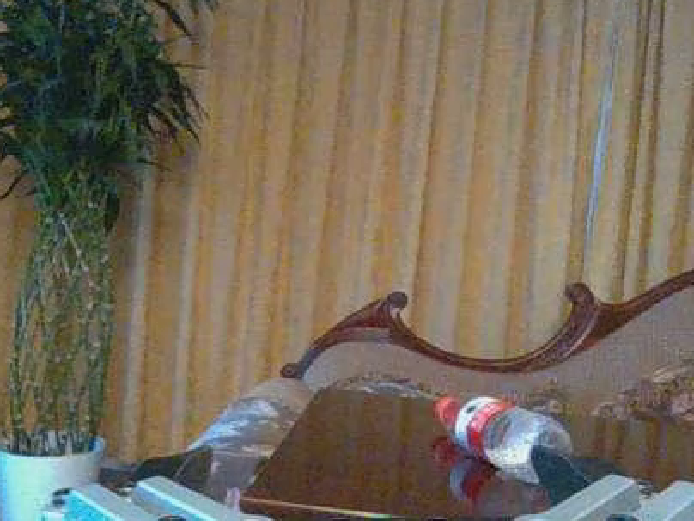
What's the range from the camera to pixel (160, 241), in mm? 2672 mm
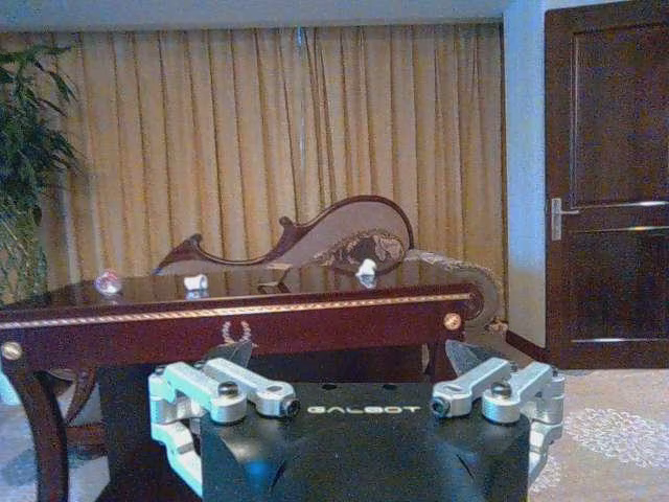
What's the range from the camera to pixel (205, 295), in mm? 1016 mm
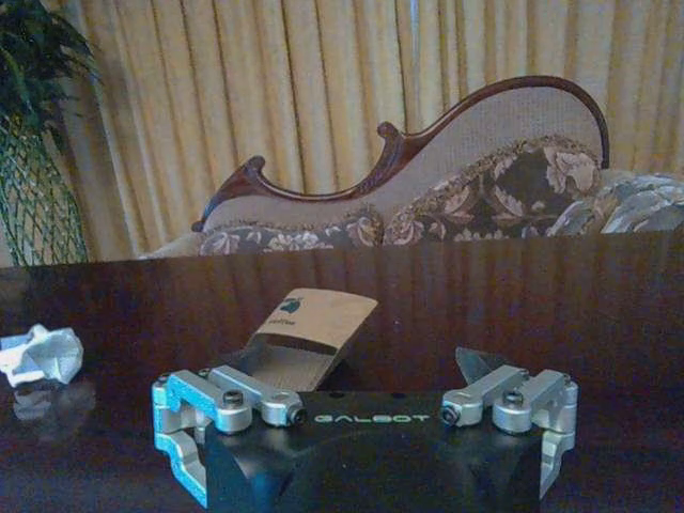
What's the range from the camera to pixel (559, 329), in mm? 313 mm
